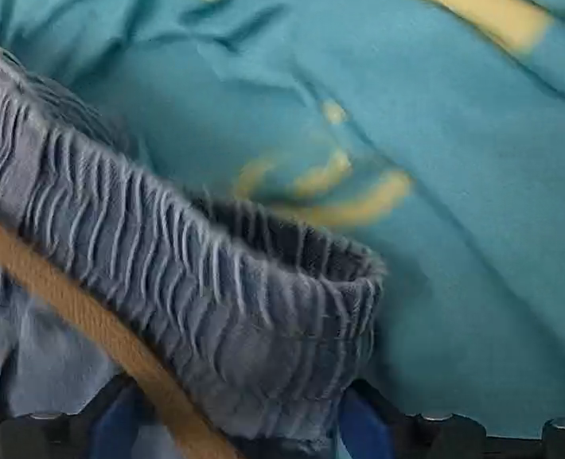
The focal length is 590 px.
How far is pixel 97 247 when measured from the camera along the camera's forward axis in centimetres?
13.3

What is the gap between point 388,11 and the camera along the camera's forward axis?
0.166 metres

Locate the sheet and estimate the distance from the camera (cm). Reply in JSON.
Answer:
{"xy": [558, 124], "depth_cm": 13.2}

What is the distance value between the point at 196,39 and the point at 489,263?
0.146m

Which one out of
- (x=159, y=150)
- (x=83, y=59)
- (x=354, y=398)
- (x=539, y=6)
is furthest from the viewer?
(x=83, y=59)

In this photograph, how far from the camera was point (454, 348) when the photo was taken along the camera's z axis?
14.4cm

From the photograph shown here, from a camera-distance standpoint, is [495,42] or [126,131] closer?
[495,42]

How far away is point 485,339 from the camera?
14.0cm

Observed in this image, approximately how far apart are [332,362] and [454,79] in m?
0.082

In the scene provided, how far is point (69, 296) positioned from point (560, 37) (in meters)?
0.133

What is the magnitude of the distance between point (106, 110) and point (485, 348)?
176mm

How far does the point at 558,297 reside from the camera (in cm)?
12.6

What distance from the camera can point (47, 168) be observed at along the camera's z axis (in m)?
0.139

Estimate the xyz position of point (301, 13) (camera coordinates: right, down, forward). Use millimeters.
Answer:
(7, -71, 186)

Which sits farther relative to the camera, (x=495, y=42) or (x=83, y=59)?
(x=83, y=59)

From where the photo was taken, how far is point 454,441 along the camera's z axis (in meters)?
0.085

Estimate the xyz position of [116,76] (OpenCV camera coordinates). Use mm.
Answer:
(-71, -66, 243)

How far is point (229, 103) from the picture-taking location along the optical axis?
0.207 meters
